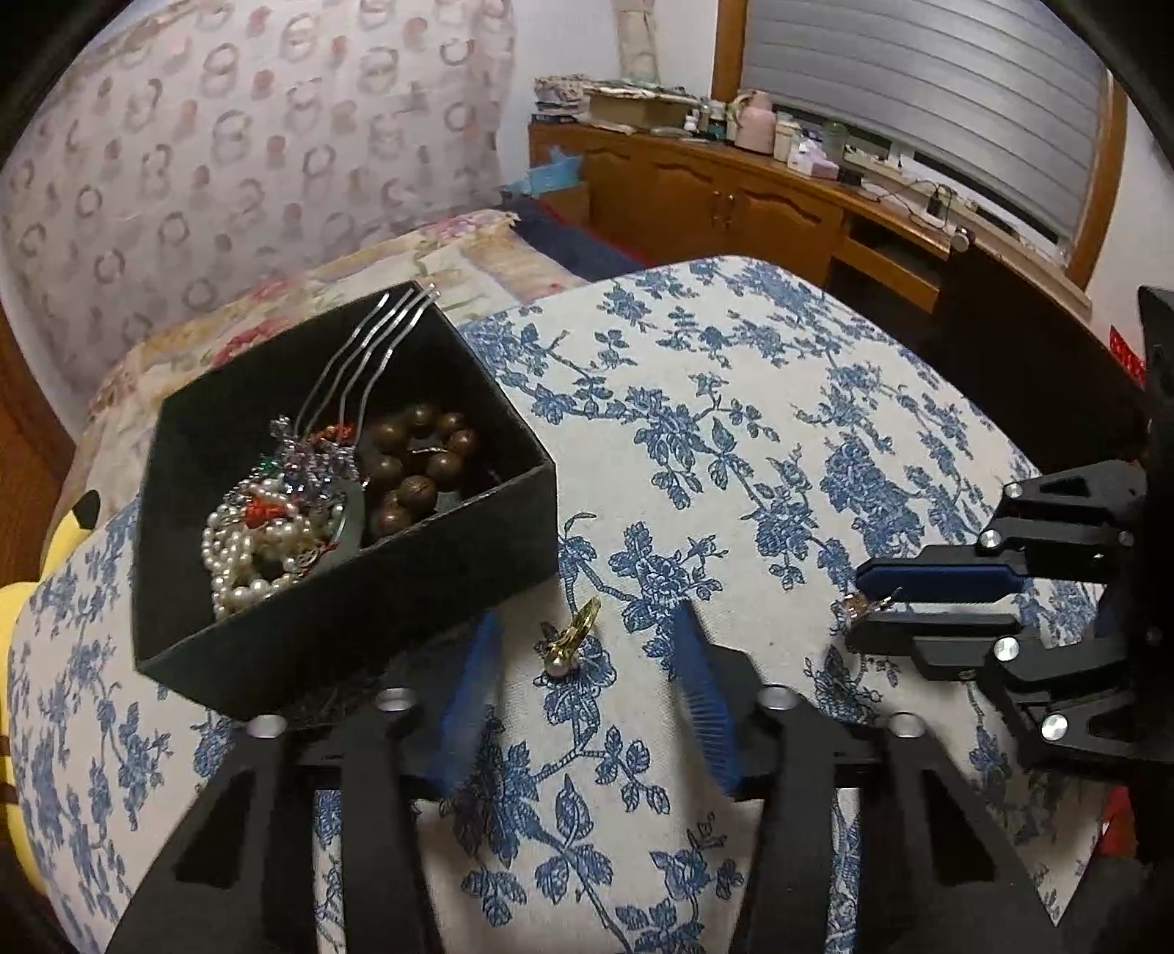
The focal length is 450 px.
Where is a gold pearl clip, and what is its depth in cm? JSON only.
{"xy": [560, 657], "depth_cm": 12.9}
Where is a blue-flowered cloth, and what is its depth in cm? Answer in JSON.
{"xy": [739, 439], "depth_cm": 19.5}
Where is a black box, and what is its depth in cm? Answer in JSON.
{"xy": [356, 610], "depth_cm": 10.1}
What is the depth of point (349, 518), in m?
0.141
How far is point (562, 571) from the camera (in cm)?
15.3
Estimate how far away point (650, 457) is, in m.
0.186
